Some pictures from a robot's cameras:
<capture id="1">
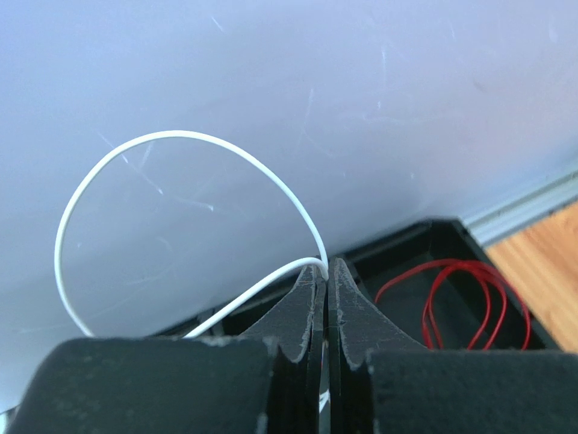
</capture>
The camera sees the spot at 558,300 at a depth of 0.375 m.
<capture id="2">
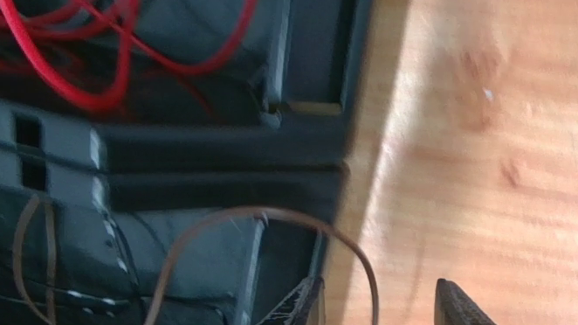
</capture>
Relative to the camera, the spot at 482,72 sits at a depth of 0.168 m.
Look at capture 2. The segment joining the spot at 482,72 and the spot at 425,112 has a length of 0.021 m.
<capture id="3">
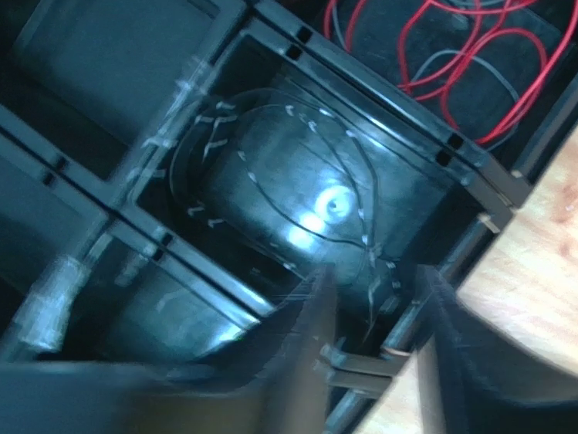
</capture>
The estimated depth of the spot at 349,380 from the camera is 0.263 m.
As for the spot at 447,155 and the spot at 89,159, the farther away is the spot at 89,159.
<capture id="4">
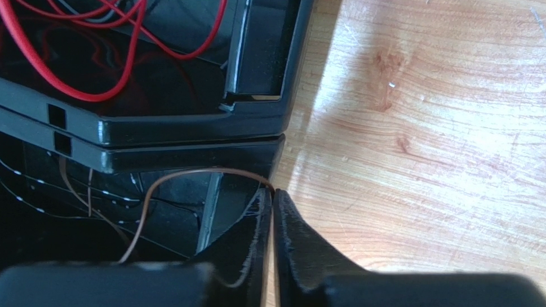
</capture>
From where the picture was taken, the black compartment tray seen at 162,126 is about 0.111 m away.
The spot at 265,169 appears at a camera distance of 0.146 m.
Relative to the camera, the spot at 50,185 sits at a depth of 0.236 m.
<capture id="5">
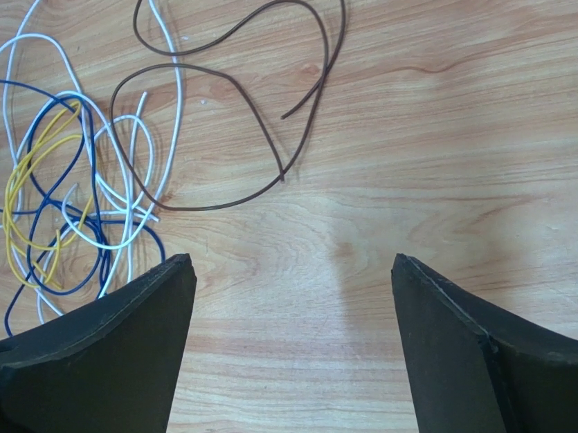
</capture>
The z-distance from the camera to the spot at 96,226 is 0.270 m.
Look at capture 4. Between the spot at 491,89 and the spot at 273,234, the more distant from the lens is the spot at 491,89.
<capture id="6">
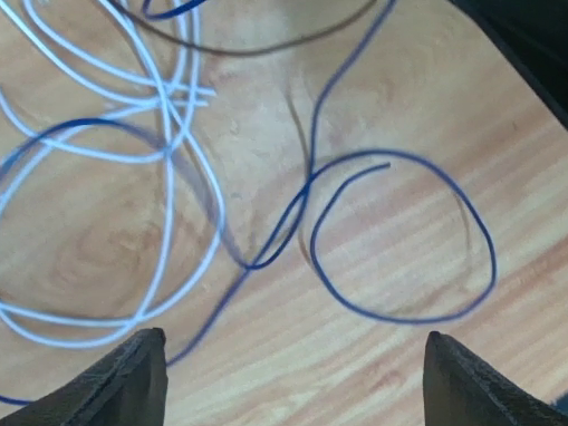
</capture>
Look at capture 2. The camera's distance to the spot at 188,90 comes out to 0.166 m.
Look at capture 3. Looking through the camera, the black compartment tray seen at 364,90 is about 0.241 m away.
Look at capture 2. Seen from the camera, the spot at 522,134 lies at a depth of 0.167 m.
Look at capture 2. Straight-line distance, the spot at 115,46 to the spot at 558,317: 0.172 m.
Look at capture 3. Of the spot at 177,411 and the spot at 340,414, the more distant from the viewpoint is the spot at 340,414.
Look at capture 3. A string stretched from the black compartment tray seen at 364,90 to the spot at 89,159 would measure 0.149 m.
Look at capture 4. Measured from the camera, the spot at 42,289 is 0.032 m away.
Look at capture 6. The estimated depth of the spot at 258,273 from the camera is 0.281 m.
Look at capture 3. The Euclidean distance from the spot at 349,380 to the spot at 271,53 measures 0.173 m.
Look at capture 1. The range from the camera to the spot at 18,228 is 0.229 m.
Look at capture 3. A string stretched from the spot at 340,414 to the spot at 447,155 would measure 0.161 m.
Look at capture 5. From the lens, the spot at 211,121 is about 0.244 m away.
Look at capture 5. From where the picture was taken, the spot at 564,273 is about 0.173 m away.
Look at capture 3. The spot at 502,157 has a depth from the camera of 0.280 m.
